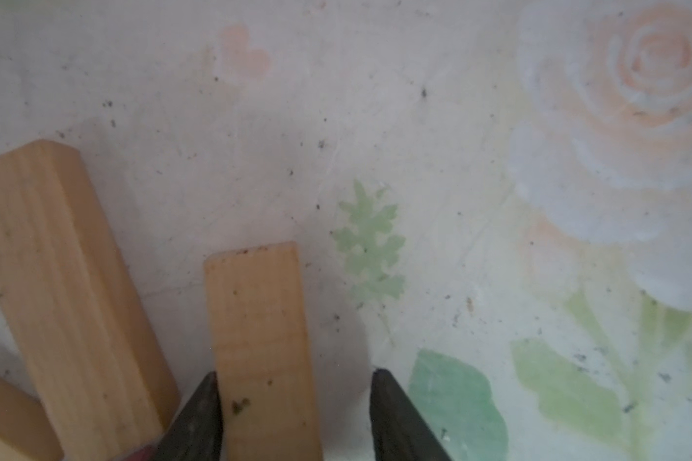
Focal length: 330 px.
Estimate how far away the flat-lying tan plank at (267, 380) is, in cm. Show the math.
Real span ~ 2.3 cm
Edge pixels: (218, 386), (312, 375)
Span in pixels = sqrt((312 - 218)**2 + (386 - 375)**2) = 95 px
Distance = focal length * real span / span in pixels = 330 * 2.3 / 95 = 8.0 cm
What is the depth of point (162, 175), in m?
0.097
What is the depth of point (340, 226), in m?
0.101
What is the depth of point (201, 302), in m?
0.098
